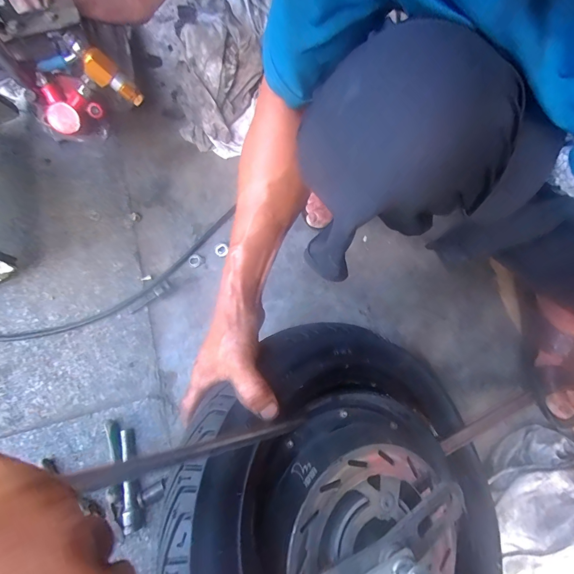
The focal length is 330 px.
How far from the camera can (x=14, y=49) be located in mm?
326

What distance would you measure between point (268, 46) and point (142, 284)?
392mm

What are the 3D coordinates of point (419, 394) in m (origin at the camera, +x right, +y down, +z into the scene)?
(0.166, 0.134, 0.412)

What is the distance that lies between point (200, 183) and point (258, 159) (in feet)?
0.975

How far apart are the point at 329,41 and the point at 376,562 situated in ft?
1.320

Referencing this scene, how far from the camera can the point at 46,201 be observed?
1.816 feet

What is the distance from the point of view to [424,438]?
37.5cm

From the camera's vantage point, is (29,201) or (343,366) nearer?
(343,366)

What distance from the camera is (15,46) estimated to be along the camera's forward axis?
0.324 metres

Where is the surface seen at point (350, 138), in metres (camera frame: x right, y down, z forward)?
(0.050, -0.118, 0.262)

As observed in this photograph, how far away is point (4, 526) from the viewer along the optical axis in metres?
0.075

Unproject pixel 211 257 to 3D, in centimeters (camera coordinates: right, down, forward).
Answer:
(-12.6, -4.9, 54.9)

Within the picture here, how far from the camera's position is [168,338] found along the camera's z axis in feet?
1.721

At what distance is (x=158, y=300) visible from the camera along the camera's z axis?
0.523 metres

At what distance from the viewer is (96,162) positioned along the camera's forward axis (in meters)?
0.581

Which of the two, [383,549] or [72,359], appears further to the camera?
[72,359]

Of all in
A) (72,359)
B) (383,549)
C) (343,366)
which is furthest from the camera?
(72,359)

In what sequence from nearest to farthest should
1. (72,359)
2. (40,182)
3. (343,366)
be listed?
(343,366)
(72,359)
(40,182)

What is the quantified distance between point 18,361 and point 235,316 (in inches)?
16.49

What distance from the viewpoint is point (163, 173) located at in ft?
1.870

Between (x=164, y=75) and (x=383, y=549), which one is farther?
(x=164, y=75)

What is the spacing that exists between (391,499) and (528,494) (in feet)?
0.796
